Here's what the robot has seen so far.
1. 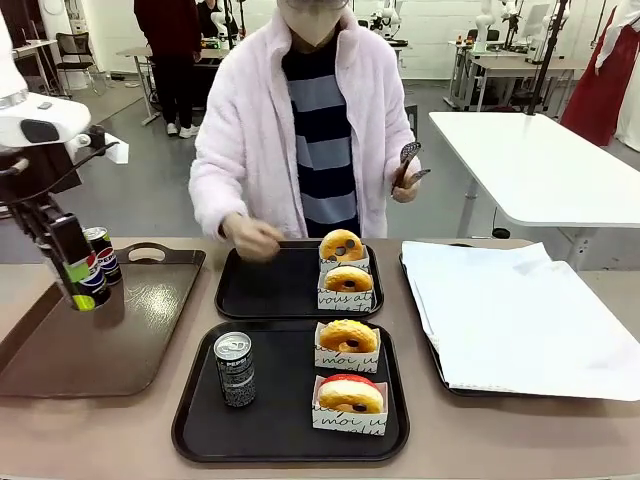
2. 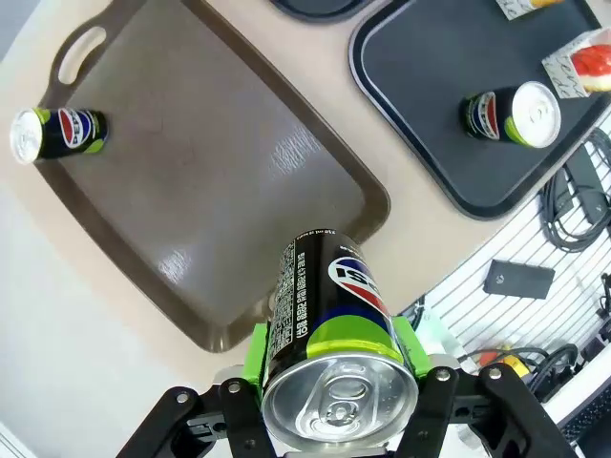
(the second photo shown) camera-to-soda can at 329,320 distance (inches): 4
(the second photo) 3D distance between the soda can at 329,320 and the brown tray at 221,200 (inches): 11
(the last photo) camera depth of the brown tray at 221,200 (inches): 14
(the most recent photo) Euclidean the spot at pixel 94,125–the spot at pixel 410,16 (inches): 14
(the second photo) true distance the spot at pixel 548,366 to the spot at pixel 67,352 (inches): 36
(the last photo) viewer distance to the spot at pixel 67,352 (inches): 18
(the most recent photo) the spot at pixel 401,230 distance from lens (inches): 15
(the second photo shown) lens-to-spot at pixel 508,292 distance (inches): 22
